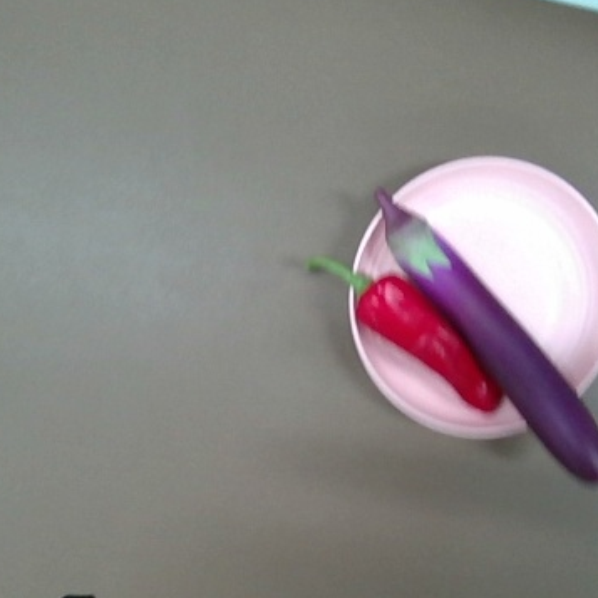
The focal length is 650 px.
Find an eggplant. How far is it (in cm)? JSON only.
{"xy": [510, 354], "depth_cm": 44.2}
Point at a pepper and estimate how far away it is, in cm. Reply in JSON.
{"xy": [389, 307], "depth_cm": 44.5}
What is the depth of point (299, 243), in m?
0.486
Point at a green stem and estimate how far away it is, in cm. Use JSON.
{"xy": [360, 282], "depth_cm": 45.2}
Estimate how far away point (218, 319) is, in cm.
49.1
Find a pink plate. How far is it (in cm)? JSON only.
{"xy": [523, 228], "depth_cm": 48.6}
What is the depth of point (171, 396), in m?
0.498
